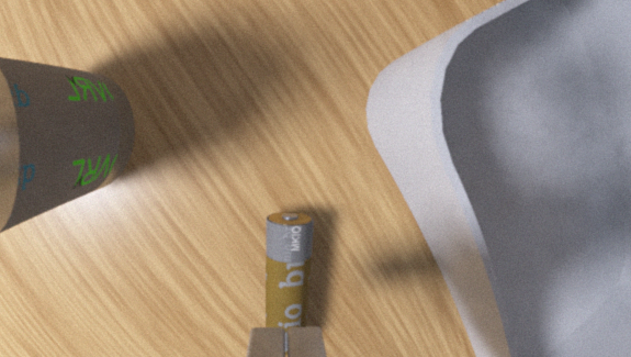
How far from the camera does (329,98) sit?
0.461 feet

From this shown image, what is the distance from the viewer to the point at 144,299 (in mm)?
151

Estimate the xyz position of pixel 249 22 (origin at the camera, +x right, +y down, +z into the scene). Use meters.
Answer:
(-0.029, -0.072, 0.131)

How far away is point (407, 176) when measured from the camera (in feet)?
0.395

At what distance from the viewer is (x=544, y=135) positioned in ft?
0.489

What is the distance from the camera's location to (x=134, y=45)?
0.128 meters

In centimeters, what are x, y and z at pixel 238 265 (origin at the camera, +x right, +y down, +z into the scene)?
(-3.8, 4.4, 15.1)

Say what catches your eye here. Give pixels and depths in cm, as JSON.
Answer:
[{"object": "battery", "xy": [288, 269], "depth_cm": 13.1}, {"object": "bin", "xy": [549, 182], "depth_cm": 15.4}]

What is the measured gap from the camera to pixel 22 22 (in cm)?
11.5

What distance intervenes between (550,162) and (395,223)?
106mm

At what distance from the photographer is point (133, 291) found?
0.149 m

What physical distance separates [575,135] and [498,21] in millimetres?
86

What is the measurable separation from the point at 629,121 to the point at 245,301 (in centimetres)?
26.8

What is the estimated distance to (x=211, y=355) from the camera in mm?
160

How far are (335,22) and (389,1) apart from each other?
0.098ft
